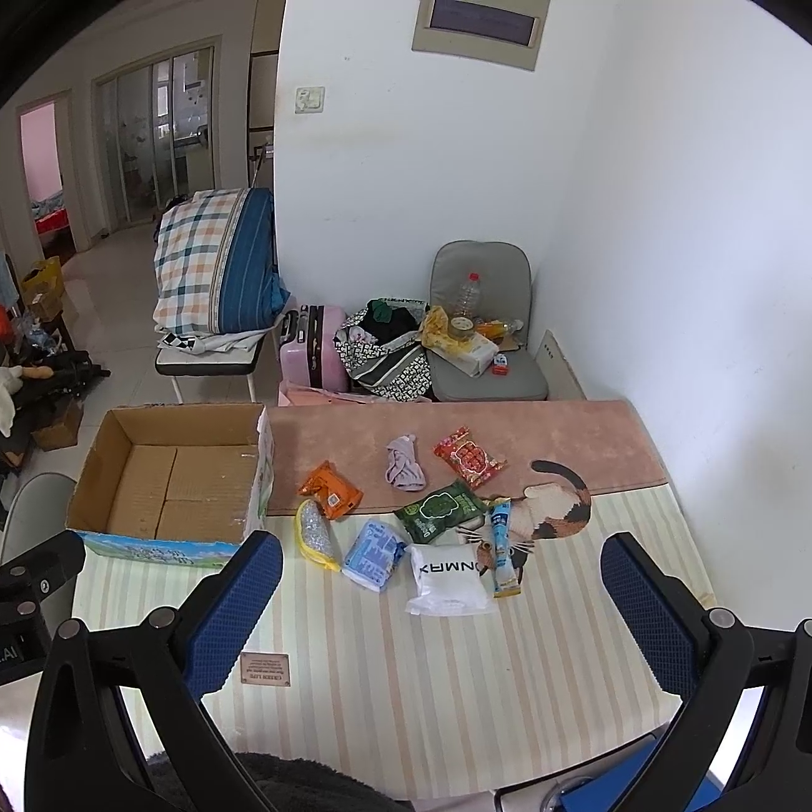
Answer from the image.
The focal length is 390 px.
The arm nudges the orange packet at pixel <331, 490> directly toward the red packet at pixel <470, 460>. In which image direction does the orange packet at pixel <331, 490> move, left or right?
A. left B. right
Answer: B.
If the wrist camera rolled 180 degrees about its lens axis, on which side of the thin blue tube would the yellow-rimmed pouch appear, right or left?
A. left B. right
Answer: B.
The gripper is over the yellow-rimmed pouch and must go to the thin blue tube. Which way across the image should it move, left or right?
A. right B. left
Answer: A.
